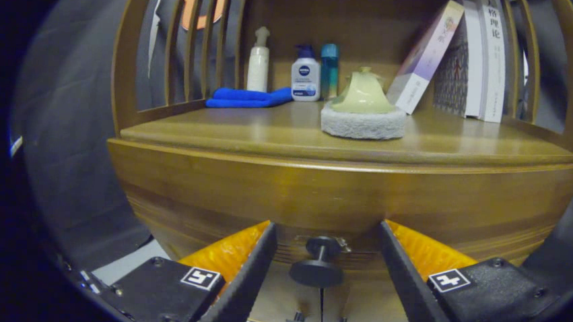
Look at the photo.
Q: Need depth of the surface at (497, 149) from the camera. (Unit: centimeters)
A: 11.3 cm.
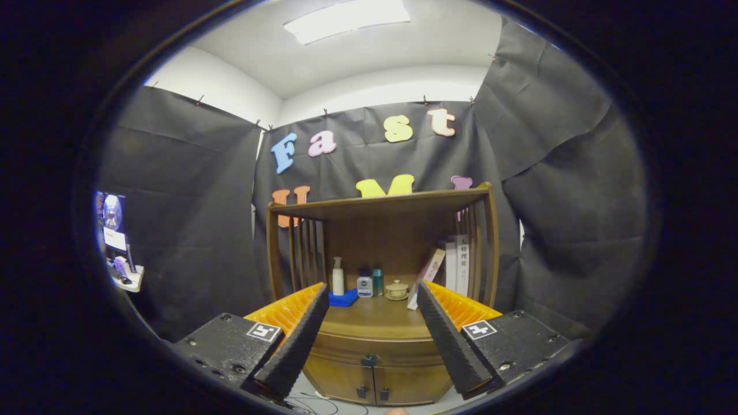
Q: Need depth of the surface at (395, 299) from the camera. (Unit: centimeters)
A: 60.6 cm.
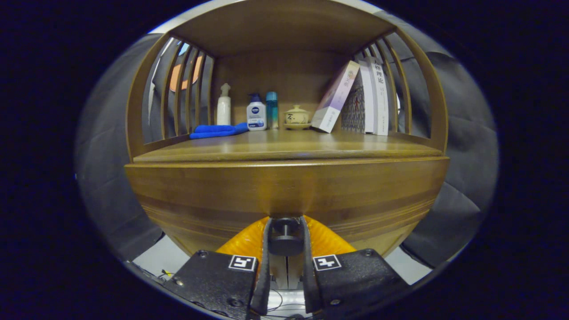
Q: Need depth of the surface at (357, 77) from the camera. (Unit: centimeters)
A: 28.7 cm.
